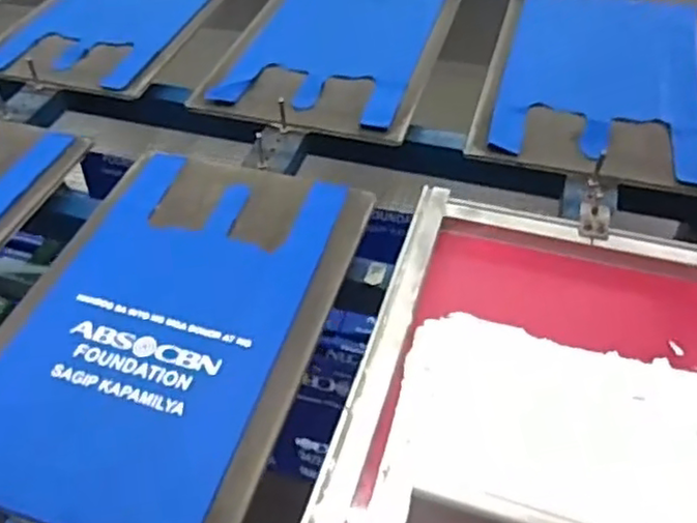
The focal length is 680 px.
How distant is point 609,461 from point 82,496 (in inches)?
22.49

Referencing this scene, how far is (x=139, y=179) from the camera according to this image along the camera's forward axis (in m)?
1.09

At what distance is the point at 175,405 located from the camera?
794mm

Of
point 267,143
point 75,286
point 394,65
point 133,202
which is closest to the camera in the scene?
point 75,286

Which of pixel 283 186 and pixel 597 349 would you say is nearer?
pixel 597 349

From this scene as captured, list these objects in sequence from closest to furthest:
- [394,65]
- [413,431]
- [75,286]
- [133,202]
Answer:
[413,431], [75,286], [133,202], [394,65]

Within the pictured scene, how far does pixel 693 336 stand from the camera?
2.752 ft

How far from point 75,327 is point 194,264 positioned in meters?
0.18

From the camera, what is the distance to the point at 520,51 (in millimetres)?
1392

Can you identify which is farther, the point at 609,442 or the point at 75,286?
the point at 75,286

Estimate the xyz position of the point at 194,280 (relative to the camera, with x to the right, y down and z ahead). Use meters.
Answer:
(-0.213, 0.025, 0.927)

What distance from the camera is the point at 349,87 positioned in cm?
123.9

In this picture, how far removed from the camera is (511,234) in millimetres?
937

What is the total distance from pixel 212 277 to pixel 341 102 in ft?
1.46

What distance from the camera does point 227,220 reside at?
3.301ft

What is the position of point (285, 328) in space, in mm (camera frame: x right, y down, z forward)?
(-82, 85, 867)

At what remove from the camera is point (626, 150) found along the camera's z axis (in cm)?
109.7

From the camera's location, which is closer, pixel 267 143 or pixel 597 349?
pixel 597 349

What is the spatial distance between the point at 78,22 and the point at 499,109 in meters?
0.90

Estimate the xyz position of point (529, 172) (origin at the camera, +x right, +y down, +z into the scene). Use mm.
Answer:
(280, -140, 1086)

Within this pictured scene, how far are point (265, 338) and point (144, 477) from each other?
0.22 m

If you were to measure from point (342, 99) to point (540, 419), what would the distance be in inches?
26.16

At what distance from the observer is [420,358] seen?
2.704 feet
